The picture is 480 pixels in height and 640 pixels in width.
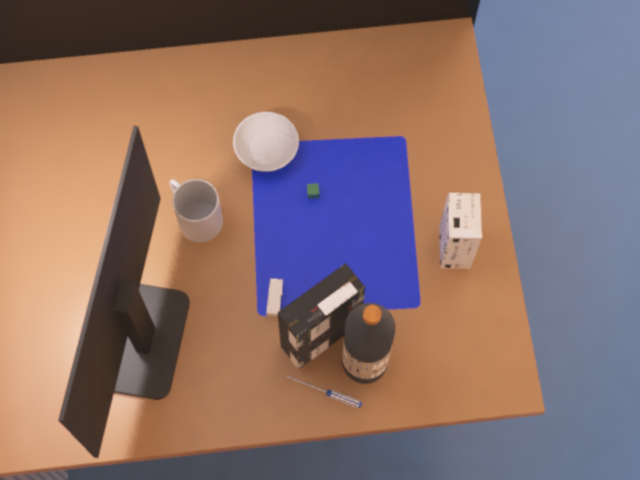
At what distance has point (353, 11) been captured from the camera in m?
2.44

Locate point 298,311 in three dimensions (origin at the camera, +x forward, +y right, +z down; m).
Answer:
(2.051, -0.038, 0.125)

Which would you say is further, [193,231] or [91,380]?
[193,231]

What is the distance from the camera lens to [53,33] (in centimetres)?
239.0

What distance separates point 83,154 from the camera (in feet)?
7.88

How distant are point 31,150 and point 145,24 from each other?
34.9 cm

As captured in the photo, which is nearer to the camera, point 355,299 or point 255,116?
point 355,299

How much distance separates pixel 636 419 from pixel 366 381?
1.15 m

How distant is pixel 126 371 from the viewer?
2.23m

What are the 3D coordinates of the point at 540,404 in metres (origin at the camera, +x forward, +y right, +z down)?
(2.223, 0.418, 0.312)

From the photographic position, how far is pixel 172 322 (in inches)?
89.23

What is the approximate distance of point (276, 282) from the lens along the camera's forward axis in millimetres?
2287

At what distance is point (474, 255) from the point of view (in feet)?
7.37

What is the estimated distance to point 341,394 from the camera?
2217mm

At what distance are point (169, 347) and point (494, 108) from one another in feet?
4.96

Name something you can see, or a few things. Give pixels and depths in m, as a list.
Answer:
- bowl (265, 141): 2.411 m
- bottle (367, 342): 2.004 m

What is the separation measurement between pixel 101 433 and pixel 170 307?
315 millimetres

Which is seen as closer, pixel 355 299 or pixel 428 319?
pixel 355 299
